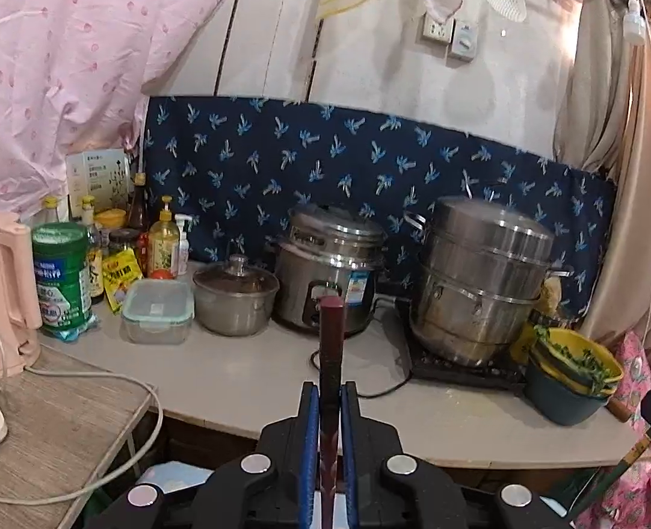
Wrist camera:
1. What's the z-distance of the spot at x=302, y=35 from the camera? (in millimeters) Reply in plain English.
959 millimetres from the camera.
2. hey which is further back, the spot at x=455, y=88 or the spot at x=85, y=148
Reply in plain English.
That would be the spot at x=455, y=88.
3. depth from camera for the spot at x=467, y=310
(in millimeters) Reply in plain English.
Roughly 662 millimetres.
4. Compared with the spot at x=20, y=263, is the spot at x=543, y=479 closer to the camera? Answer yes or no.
no
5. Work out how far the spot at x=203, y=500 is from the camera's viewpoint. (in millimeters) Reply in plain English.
59 millimetres or so.
